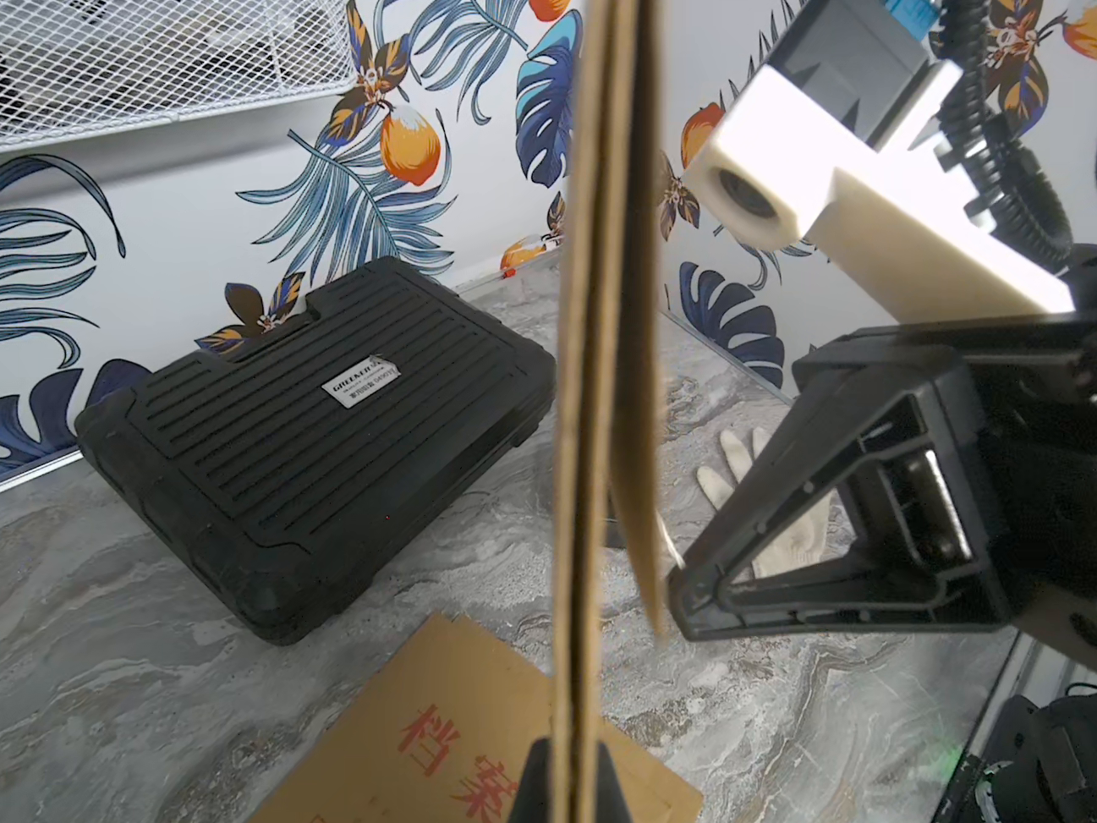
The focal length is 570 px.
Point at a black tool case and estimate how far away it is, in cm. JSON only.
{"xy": [284, 457], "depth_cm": 47.7}
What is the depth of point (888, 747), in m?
0.475
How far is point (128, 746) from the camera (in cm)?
40.1
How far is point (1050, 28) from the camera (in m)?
0.462
